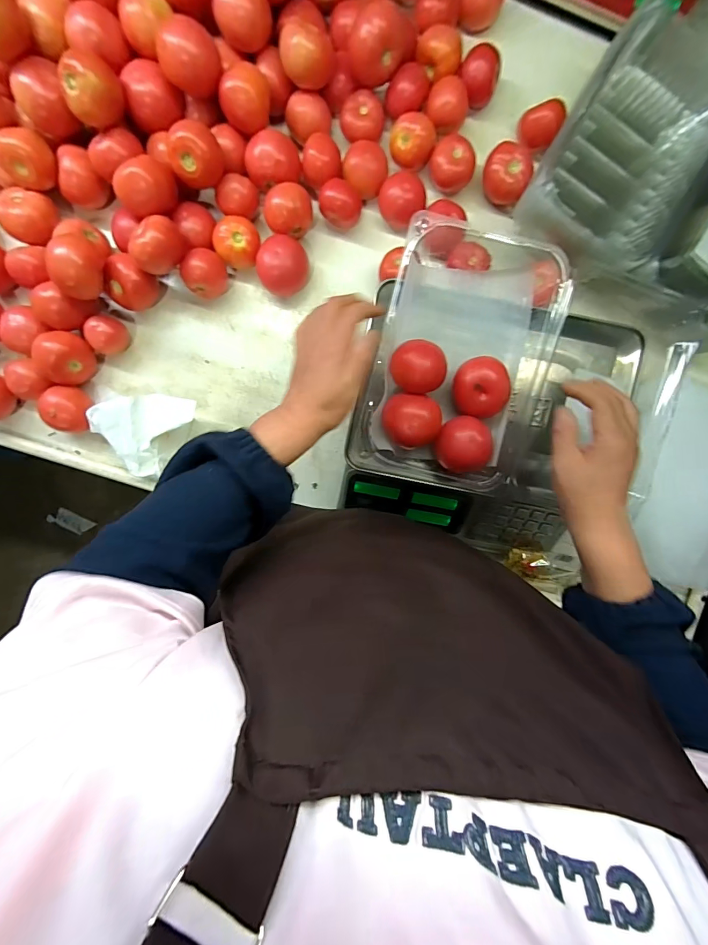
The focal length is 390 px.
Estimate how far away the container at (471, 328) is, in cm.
45.5
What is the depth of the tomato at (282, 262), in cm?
57.4
